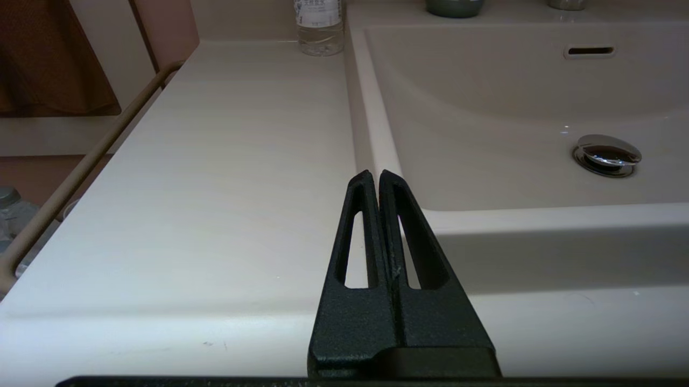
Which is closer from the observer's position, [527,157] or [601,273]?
[601,273]

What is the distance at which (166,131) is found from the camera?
347 mm

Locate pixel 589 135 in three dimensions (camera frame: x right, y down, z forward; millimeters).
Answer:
(310, -81, 434)

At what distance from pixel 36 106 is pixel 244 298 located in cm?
64.3

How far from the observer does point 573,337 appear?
0.633 ft

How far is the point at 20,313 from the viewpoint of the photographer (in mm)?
204

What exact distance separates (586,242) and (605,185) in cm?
26.0

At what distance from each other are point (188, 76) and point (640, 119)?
1.987 ft

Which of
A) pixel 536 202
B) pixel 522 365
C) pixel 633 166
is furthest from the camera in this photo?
pixel 633 166

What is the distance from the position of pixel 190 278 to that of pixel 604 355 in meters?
0.248

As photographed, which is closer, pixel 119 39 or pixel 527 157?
pixel 527 157

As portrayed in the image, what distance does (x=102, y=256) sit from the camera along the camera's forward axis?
9.26 inches

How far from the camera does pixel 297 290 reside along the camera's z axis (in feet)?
0.716

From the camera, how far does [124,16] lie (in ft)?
1.659

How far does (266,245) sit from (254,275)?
0.025 m

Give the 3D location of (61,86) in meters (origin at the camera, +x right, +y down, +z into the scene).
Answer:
(-0.447, -0.179, 0.541)

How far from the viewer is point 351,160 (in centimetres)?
31.8

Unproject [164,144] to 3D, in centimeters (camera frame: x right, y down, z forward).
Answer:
(-17.3, -5.2, 33.2)

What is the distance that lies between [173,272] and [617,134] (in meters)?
0.541

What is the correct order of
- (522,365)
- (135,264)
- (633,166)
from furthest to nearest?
(633,166)
(135,264)
(522,365)

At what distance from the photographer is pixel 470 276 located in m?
0.190

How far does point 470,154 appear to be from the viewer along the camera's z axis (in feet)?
1.326
